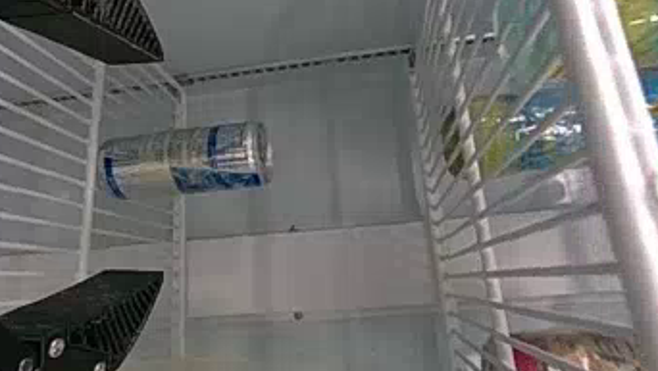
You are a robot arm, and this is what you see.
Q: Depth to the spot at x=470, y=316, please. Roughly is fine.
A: Depth: 39 cm.
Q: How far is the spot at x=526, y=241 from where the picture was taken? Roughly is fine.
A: About 43 cm.
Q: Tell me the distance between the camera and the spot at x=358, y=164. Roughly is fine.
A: Its depth is about 49 cm.
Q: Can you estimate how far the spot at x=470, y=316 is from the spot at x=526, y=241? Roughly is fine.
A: Just about 10 cm.
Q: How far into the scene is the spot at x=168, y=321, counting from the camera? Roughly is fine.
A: Somewhere near 45 cm.
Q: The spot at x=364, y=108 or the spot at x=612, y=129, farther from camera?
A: I'd go with the spot at x=364, y=108.
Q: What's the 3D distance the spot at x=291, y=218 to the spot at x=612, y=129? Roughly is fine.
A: Roughly 40 cm in a straight line.
